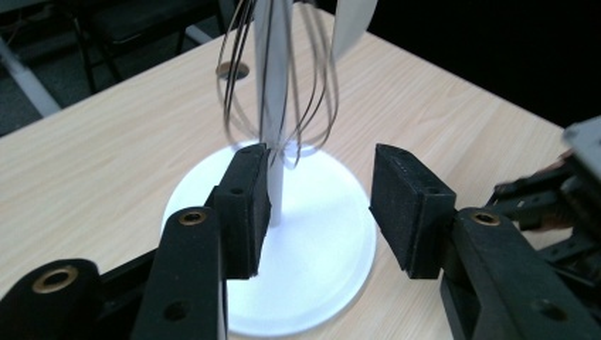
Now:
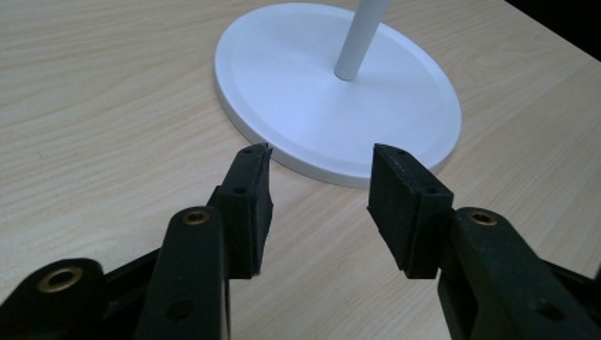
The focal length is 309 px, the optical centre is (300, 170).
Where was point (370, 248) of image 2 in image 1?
out of view
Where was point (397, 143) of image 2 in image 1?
[321, 282]
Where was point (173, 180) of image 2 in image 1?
out of view
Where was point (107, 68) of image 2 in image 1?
hidden
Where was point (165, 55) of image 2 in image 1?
[121, 248]
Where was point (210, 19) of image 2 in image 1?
[153, 189]
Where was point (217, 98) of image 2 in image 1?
hidden
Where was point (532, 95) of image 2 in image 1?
[445, 169]
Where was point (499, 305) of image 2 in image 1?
on the gripper
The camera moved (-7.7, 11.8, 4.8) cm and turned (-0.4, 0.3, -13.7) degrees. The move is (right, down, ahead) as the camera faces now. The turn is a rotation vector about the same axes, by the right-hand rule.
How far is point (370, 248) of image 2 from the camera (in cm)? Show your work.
Match in image 1: out of view, so can't triangulate
Depth ≈ 18.4 cm
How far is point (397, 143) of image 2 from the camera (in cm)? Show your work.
Match in image 1: (321, 282)
Lens distortion: small
Corrected for the turn = (321, 282) rotated by (0.4, -0.3, 13.7) degrees = (293, 281)
Parallax in y = 281 - 143 = 138 px
Pixels from centre = 281 - 170 = 111 px
Depth = (focal length · move down - pixels from centre · move ahead) / parallax = (309 · 11.8 - 111 · 4.8) / 138 = (3646.2 - 532.8) / 138 = 3113.4 / 138 = 22.6 cm
